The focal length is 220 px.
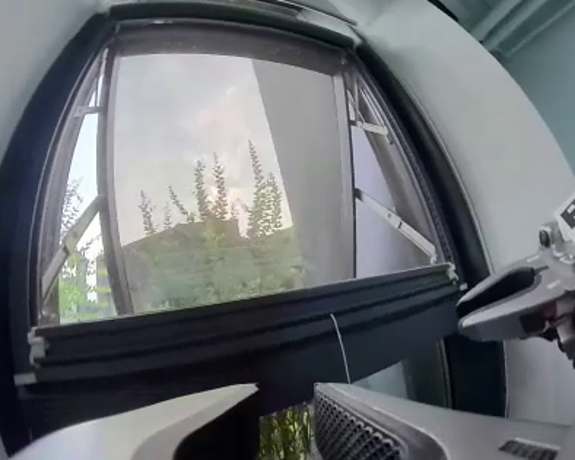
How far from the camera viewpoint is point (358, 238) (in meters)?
0.679

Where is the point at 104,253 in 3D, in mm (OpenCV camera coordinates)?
(-420, 36, 428)

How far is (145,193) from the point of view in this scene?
49.3cm

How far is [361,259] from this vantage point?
0.667 meters

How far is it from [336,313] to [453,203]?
1.267 feet

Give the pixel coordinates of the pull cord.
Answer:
(340,342)

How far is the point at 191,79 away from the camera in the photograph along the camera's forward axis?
54.1 cm

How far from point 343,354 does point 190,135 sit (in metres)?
0.589

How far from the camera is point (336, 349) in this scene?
236mm

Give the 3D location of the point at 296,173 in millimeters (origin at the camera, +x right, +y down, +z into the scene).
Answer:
(27, -166, 649)

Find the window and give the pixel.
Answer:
(18, 238)

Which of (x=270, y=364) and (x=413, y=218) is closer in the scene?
(x=270, y=364)

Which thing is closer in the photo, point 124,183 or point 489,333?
point 489,333

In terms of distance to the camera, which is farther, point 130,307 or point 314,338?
point 130,307

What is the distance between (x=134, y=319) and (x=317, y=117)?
711 millimetres

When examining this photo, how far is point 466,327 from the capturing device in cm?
15.7

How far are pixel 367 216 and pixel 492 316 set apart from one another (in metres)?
0.524

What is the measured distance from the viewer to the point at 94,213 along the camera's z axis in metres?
0.396

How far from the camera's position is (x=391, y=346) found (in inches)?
10.46
